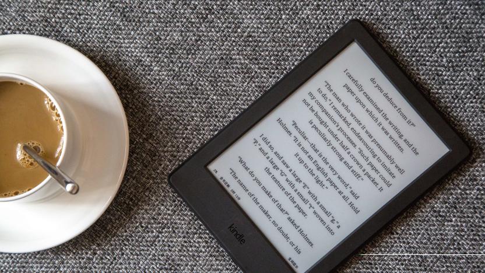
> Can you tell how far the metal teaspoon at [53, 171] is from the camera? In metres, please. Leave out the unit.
0.385
